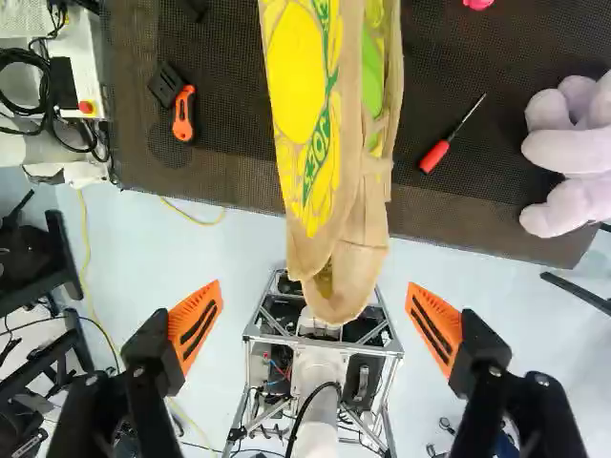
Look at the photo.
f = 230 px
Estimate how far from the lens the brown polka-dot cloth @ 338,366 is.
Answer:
Not in frame
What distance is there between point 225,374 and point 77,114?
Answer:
66.8 in
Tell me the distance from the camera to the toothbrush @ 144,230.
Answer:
Not in frame
